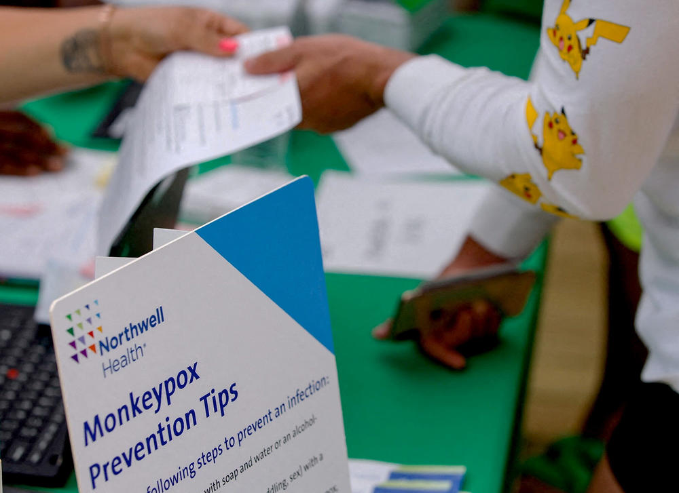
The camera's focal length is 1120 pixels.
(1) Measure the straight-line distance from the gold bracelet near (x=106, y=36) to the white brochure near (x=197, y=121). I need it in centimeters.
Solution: About 21.3 cm
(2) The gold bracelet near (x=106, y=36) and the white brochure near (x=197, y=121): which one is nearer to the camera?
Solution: The white brochure
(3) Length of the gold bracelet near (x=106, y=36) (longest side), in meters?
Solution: About 0.071 m
